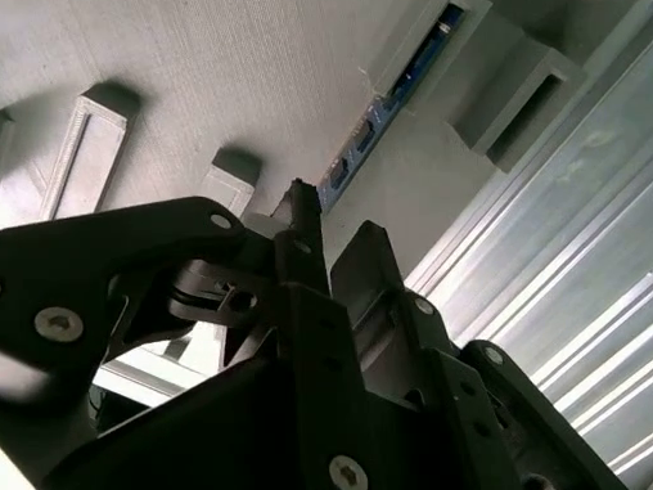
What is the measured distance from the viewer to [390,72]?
148mm

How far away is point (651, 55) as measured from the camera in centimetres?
17.5

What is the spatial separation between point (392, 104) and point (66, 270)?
0.345 feet

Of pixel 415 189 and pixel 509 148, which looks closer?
pixel 509 148

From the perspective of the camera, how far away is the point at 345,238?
0.202 m

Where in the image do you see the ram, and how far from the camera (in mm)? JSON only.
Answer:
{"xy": [399, 82], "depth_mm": 150}

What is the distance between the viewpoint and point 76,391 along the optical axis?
2.66 inches

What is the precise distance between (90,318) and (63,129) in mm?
130

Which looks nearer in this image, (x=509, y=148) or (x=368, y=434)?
(x=368, y=434)

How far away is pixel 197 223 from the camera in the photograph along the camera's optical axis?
0.108 metres

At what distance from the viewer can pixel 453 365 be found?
104 mm

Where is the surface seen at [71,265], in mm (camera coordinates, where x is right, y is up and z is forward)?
(-42, -3, 81)

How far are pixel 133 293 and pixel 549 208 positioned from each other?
16.4cm

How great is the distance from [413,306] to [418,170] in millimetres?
75

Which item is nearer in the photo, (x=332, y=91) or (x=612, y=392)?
(x=332, y=91)

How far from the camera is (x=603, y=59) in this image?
174 mm

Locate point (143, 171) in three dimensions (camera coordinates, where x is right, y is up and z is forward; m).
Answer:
(-0.068, 0.027, 0.185)

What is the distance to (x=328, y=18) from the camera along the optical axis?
16.2cm
